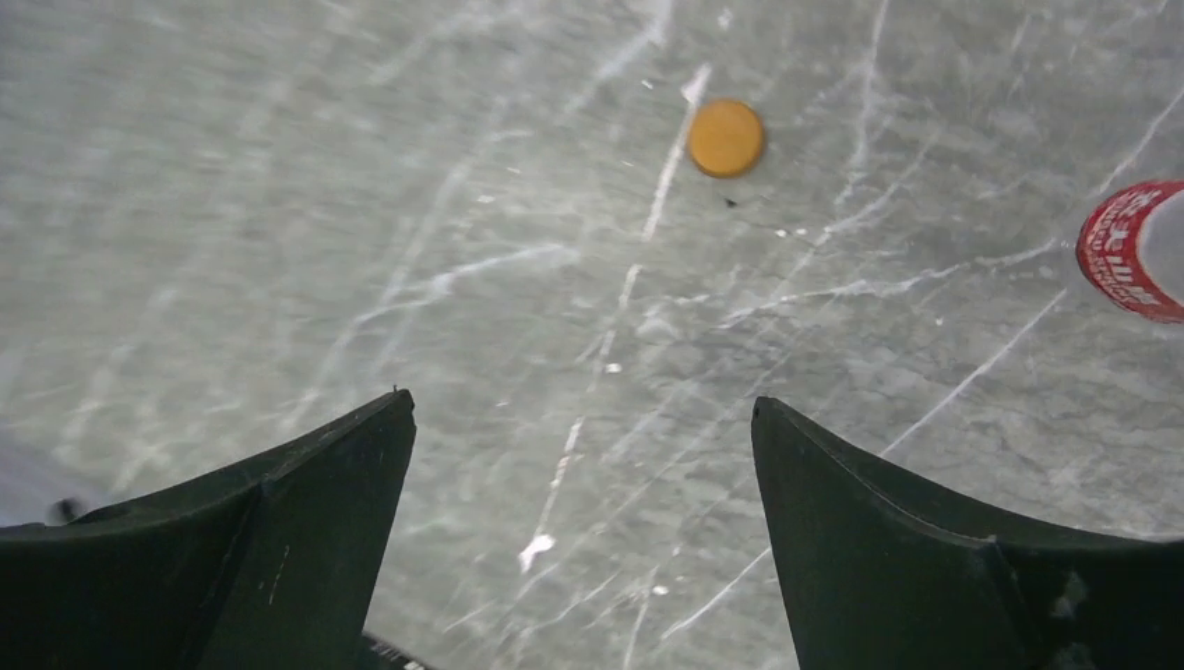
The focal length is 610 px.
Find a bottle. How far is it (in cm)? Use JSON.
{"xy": [1124, 244], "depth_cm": 22.7}
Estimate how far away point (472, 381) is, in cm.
38.7
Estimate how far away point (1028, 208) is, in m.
0.301
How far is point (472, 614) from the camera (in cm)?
41.2
